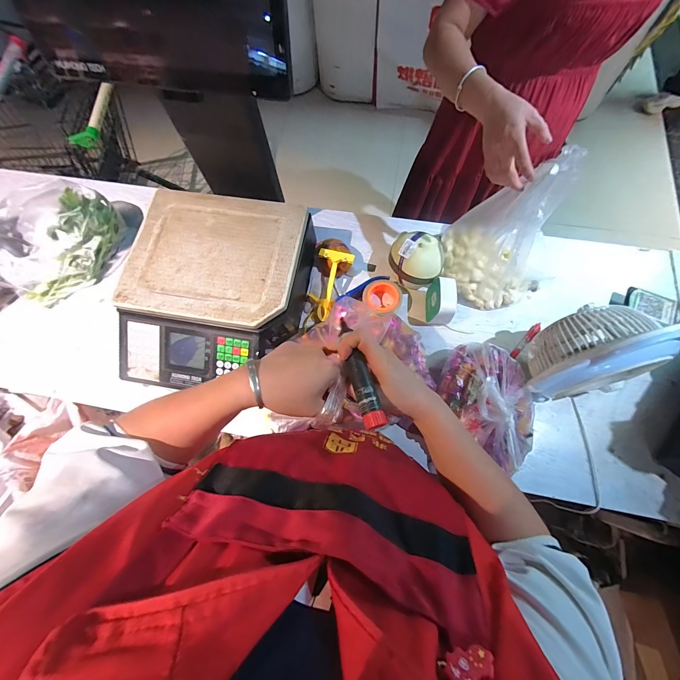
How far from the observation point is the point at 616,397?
0.659 metres

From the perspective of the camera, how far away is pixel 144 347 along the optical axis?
2.147ft

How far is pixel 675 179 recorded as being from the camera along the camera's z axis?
1.746 metres

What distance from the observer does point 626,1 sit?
496 millimetres

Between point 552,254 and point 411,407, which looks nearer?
point 411,407

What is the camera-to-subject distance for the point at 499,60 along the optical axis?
563mm

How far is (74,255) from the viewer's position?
75.9 centimetres

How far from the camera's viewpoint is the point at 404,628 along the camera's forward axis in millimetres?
199

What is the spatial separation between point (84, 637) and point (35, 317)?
90.3 cm

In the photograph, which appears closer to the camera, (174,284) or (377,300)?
(174,284)

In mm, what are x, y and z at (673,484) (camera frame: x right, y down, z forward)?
(650, 281, 597)

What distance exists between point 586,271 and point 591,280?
0.027 m

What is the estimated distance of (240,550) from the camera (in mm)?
226

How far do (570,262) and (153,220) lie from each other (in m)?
1.040

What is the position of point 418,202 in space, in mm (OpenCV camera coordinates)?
(237, -416, 928)

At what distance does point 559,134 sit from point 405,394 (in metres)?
0.769

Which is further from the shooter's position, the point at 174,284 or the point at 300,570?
the point at 174,284

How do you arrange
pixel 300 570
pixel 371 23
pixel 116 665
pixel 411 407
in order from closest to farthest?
pixel 116 665 < pixel 300 570 < pixel 411 407 < pixel 371 23

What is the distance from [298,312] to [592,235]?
2.321 meters

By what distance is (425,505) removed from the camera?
12.11 inches

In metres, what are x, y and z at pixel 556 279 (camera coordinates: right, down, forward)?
(0.588, -0.164, 0.831)

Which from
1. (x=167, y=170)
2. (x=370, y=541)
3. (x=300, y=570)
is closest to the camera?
(x=300, y=570)

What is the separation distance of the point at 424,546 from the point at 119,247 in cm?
96.0
